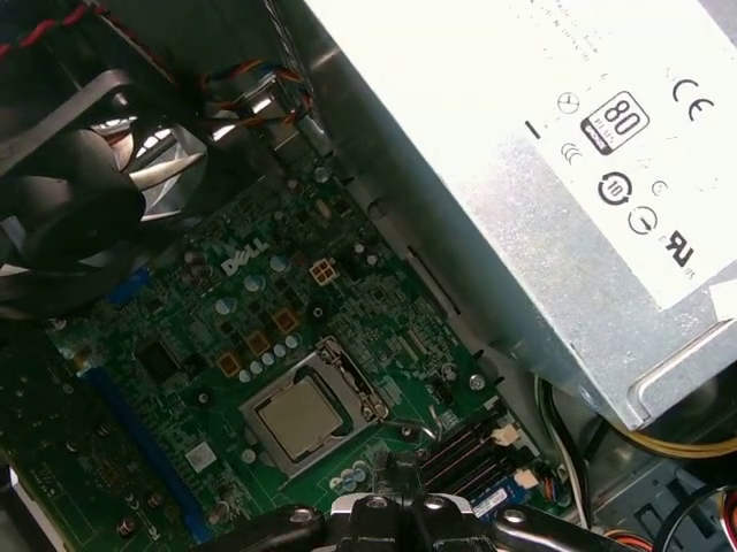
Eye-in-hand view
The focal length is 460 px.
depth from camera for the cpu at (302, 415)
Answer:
It's about 229 mm away.
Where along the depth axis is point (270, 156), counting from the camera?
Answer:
Point (270, 156) sits about 207 mm away.
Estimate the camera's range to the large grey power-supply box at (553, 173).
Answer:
Maybe 92 mm.
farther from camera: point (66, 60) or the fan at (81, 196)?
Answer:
The fan at (81, 196), by depth.
